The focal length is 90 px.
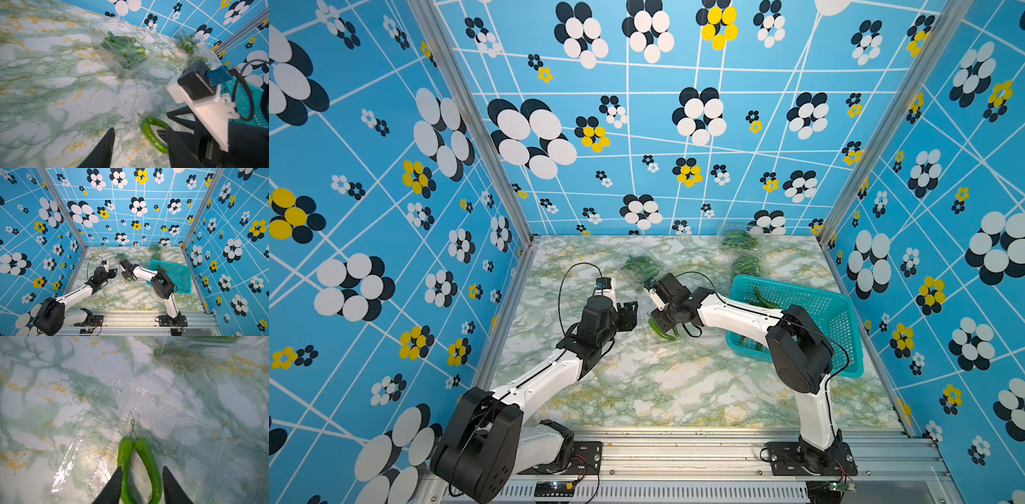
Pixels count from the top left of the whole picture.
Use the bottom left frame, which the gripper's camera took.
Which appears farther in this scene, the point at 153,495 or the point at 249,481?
the point at 249,481

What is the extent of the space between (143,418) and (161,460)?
0.07m

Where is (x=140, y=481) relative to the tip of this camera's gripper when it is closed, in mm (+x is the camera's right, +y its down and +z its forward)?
(2, 39, 47)

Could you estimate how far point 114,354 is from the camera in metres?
0.16

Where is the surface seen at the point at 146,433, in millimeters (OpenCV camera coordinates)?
(11, 22, 149)

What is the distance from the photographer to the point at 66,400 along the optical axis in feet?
0.49

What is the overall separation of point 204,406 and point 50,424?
0.25 m

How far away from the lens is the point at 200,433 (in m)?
0.15

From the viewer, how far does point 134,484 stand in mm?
142

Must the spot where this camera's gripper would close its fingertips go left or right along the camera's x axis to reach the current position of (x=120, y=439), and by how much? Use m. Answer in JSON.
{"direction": "left", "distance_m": 0.031}

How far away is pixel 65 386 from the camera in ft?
0.50

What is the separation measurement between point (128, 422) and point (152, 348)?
0.411 feet

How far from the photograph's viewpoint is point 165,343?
0.16 m

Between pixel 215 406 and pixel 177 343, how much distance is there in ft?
0.39

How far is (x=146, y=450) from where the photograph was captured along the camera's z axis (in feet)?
0.42

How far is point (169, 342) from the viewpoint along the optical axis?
0.537ft

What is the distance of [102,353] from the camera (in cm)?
15.9

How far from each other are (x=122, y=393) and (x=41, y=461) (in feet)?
0.51

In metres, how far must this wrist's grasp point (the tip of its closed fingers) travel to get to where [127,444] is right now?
0.04

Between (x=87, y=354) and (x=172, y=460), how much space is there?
0.21m

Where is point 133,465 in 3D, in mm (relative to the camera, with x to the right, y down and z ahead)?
(-9, 68, 144)

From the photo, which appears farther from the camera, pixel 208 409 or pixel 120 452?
pixel 208 409

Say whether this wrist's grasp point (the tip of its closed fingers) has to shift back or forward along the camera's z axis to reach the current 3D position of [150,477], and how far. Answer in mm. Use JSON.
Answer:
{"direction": "forward", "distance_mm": 29}

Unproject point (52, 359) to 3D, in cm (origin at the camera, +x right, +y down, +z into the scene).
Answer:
(-14.5, -8.9, 15.5)
